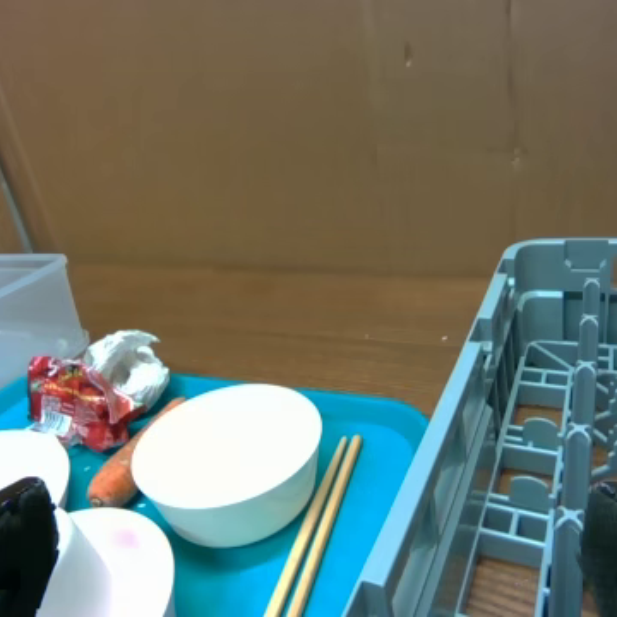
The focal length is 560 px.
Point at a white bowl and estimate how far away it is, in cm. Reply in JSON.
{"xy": [225, 460], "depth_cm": 34.5}
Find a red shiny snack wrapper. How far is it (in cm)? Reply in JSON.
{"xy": [79, 410], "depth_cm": 45.5}
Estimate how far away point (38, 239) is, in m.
0.98
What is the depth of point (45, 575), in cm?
9.3
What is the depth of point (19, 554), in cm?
8.4
